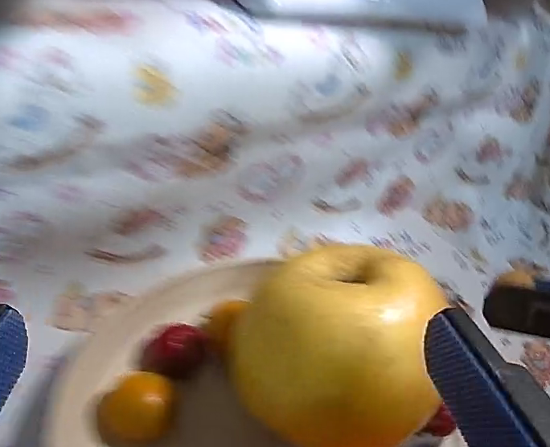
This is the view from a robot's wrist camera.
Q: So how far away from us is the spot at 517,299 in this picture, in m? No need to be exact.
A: 0.17 meters.
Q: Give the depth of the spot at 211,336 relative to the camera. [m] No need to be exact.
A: 0.22 meters.
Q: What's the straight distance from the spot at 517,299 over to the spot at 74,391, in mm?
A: 175 millimeters.
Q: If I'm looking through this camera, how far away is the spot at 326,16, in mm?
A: 209 millimeters.
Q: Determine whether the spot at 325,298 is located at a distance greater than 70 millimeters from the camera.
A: Yes.
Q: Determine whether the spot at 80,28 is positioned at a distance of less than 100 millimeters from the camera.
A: No.
